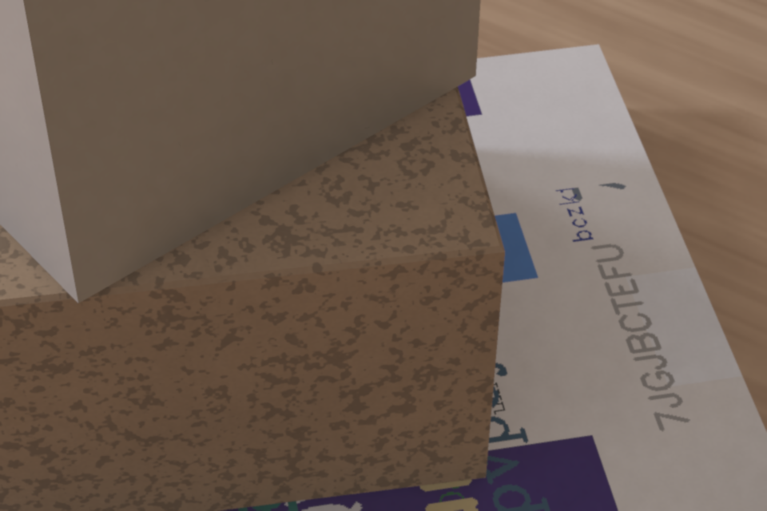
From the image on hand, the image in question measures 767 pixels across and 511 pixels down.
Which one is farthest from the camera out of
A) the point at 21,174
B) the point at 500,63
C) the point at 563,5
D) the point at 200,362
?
the point at 563,5

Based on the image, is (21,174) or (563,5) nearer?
(21,174)

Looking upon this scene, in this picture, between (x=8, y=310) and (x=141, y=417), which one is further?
(x=141, y=417)

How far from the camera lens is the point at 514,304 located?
358mm

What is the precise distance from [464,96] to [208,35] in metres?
0.16

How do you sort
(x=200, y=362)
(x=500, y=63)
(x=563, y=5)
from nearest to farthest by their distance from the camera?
(x=200, y=362), (x=500, y=63), (x=563, y=5)

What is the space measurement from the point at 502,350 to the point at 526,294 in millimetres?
17

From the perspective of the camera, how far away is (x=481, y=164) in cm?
38.8

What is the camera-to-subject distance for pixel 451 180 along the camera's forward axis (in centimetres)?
29.1

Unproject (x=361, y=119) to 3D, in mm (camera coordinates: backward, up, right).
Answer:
(-293, 23, -4)

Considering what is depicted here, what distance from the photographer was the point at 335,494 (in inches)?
12.69

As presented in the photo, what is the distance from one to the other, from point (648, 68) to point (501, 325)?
0.380ft

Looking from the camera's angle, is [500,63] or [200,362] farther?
[500,63]

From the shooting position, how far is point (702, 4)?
0.46 metres

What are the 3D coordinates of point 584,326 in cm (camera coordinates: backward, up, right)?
(-35.4, -1.5, 4.2)

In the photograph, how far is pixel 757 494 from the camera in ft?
1.06

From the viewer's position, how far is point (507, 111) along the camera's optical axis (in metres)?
0.40

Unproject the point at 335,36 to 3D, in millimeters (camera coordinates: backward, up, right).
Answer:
(-275, 35, -8)

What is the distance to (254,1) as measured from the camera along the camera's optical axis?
10.13 inches

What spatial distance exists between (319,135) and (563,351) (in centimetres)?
8.8

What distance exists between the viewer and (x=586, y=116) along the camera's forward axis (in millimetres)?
399

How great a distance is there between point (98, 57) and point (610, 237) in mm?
160

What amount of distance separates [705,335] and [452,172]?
3.42 inches
